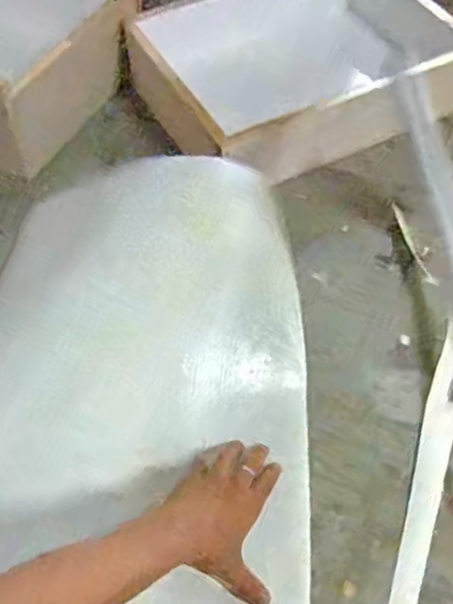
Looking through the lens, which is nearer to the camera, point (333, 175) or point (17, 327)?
point (17, 327)

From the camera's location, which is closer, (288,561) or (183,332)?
(288,561)

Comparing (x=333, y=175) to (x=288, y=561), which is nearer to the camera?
(x=288, y=561)

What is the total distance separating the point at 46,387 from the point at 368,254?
44.9 cm

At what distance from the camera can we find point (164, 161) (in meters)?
0.79

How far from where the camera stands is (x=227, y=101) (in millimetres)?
1199

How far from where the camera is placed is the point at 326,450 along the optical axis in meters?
0.71

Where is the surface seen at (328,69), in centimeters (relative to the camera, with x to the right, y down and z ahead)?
(18.8, -42.8, 121.9)

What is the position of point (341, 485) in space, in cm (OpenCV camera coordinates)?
(12.3, 19.7, 68.6)

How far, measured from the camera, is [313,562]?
63.9 centimetres

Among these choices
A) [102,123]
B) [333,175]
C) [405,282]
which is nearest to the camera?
[405,282]

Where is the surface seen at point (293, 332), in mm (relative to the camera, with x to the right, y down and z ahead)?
(79, 37, 760)

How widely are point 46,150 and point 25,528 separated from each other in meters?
0.53

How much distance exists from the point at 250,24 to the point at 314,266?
525 millimetres

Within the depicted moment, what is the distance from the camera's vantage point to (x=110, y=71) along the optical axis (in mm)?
1009

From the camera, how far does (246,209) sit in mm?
781

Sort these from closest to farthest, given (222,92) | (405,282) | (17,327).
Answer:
1. (17,327)
2. (405,282)
3. (222,92)

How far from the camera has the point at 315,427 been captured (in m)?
0.72

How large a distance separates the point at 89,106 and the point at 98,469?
0.58 metres

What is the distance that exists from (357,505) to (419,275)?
0.32m

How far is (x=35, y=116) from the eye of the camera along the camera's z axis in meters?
0.88

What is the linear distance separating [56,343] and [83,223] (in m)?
0.15

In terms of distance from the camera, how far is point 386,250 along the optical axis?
871 mm
